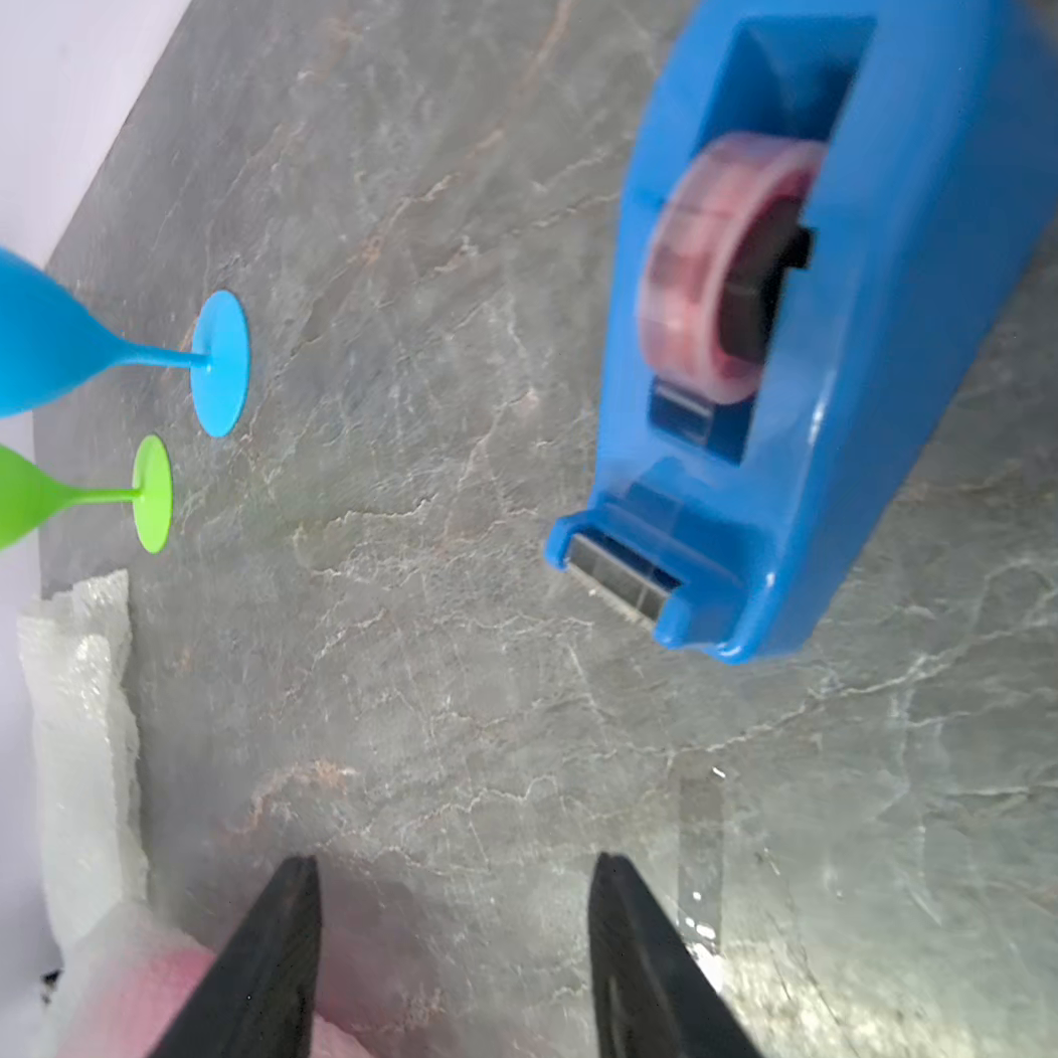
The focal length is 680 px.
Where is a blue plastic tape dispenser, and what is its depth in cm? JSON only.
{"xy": [881, 52], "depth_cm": 9.6}
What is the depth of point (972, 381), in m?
0.13
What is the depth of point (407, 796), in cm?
25.9
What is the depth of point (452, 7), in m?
0.23
